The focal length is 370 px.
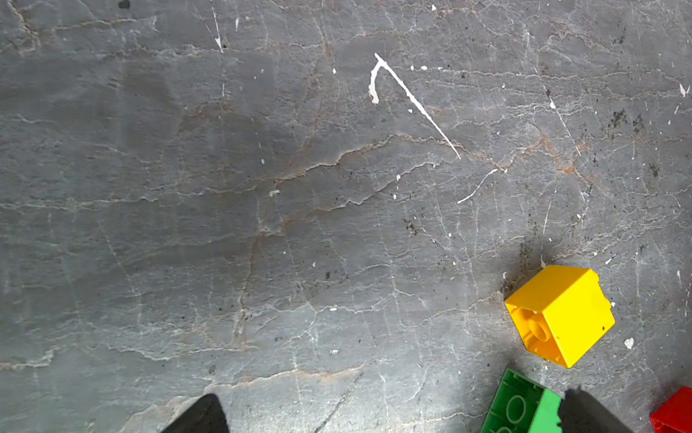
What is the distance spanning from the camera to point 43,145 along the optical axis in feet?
0.531

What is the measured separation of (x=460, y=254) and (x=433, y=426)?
0.084 metres

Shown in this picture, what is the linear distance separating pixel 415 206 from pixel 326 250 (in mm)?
51

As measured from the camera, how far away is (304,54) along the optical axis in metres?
0.186

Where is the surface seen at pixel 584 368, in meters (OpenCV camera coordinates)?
(0.146, 0.087, 0.209)

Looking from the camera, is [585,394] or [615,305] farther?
[615,305]

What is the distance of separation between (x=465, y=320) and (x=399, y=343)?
0.129ft

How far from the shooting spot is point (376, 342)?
184 millimetres

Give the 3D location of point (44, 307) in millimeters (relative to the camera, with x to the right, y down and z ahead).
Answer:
(-113, 32, 159)

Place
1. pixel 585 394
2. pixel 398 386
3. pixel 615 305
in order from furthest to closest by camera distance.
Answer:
pixel 615 305 → pixel 398 386 → pixel 585 394

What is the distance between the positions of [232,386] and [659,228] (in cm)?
27.9

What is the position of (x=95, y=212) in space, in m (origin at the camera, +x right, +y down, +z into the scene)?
(-0.099, -0.002, 0.164)

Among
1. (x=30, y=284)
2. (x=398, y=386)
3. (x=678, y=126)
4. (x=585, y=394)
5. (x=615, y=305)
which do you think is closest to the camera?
(x=585, y=394)

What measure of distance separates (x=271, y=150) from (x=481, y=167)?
0.114 meters

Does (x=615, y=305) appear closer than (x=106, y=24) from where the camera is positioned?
No

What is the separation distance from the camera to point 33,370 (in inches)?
6.17

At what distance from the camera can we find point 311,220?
0.595ft

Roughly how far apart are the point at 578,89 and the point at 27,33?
28.2cm

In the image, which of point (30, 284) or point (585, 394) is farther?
point (30, 284)

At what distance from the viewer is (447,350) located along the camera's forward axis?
0.192m

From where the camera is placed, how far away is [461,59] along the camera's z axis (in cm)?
20.4

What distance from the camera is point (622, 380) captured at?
0.705 ft

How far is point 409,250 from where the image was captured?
191 millimetres
